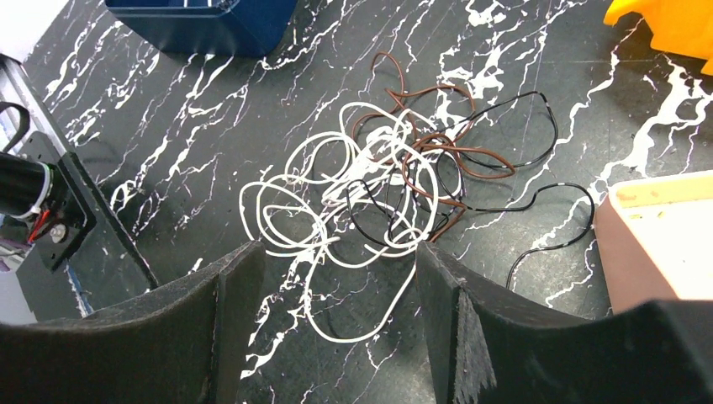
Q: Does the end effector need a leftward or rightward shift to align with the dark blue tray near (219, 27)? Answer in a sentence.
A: Measured against the claw, the dark blue tray lies left.
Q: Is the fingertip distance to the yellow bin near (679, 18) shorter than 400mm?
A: Yes
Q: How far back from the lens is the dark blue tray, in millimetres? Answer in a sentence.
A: From where the picture was taken, the dark blue tray is about 304mm away.
